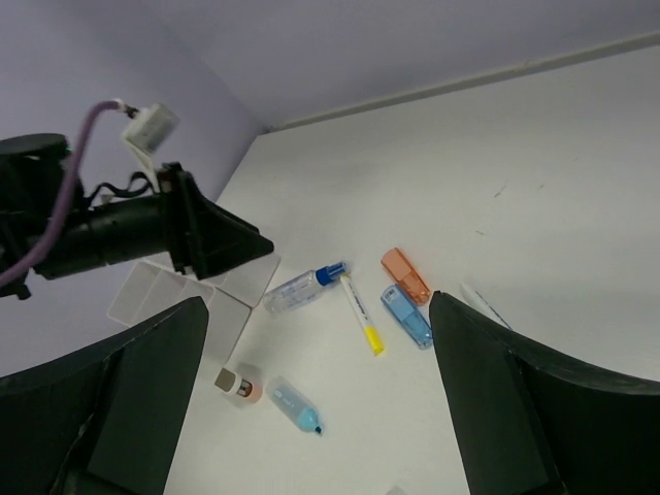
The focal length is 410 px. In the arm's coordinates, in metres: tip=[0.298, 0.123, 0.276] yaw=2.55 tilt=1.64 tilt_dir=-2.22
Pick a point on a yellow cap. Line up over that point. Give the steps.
Yellow cap: pixel (369, 330)
Where the gripper would land: (529, 474)
Offset right in the picture ≈ -0.114 m
Offset up in the picture ≈ 0.163 m
Picture right, in the arm's axes = (cos(yaw), sin(yaw)) = (cos(2.55), sin(2.55)) = (-0.830, 0.558)
Picture up, in the arm's axes = (-sin(yaw), cos(yaw)) = (-0.558, -0.830)
Move = offset right × picture right + offset up × picture up = -0.114 × (-0.830, 0.558) + 0.163 × (-0.558, -0.830) = (0.004, -0.199) m
Goal = tip + move = (0.298, 0.123) + (0.004, -0.199) = (0.302, -0.076) m
Distance to move = √(0.004² + (-0.199)²) = 0.199 m
Lined up already (within 0.02 m)? 0.199 ≥ 0.02, so no
